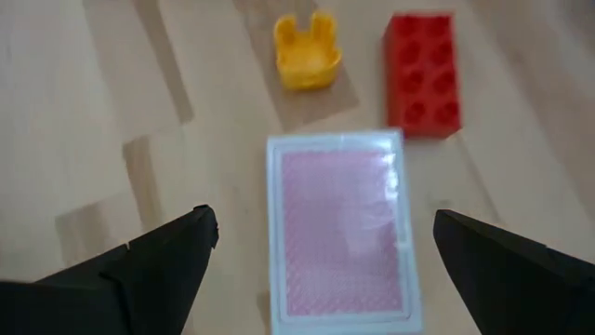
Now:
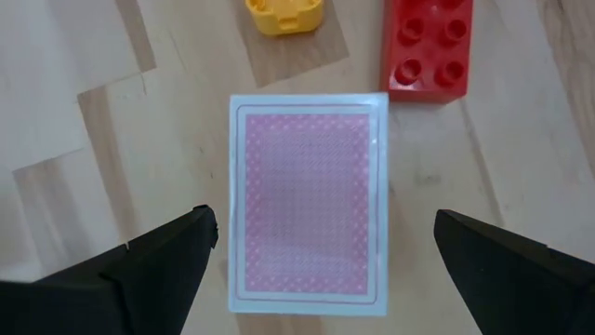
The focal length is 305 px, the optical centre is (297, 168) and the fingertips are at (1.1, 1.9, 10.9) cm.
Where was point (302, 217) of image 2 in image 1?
[336, 241]
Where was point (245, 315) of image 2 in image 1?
out of view
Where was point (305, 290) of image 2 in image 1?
[344, 310]
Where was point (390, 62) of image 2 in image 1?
[399, 106]
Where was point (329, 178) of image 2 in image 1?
[357, 204]
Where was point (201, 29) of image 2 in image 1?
[233, 86]
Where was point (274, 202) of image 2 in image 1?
[310, 228]
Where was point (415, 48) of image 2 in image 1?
[418, 94]
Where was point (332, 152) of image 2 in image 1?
[358, 181]
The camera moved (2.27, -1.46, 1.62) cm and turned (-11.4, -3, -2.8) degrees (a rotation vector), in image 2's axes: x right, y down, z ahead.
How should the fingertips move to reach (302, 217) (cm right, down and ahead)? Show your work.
Same point in image 1: (336, 241)
Lens distortion: small
Without the rotation = (336, 241) rotated by (11.4, 3, 2.8) degrees = (349, 181)
Disparity in x = 349 - 302 = 47 px
Pixels from centre = 349 - 297 = 52 px
Depth = (focal length * move right - pixels from centre * move ahead) / disparity = (305 * 2.27 - 52 * 1.62) / 47 = (692.35 - 84.24) / 47 = 608.11 / 47 = 12.9 cm
Right of the camera = (x - centre x) * depth / focal length = (302 - 297) * 12.9 / 305 = 0.2 cm
Down from the camera = (y - centre y) * depth / focal length = (217 - 168) * 12.9 / 305 = 2.1 cm
From the fingertips = (right, down, depth) - fingertips = (0.2, 2.1, 12.9) - (1.1, 1.9, 10.9) = (-0.9, 0.2, 2.0) cm
Is that point where the fingertips would close? no
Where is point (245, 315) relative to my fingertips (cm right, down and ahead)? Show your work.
Same point in image 1: out of view, so can't triangulate
Estimated depth: about 14.8 cm
Right of the camera = (x - centre x) * depth / focal length = (245 - 297) * 14.8 / 305 = -2.5 cm
Down from the camera = (y - centre y) * depth / focal length = (315 - 168) * 14.8 / 305 = 7.1 cm
From the fingertips = (right, down, depth) - fingertips = (-2.5, 7.1, 14.8) - (1.1, 1.9, 10.9) = (-3.6, 5.2, 3.9) cm
Is that point where the fingertips would close? no
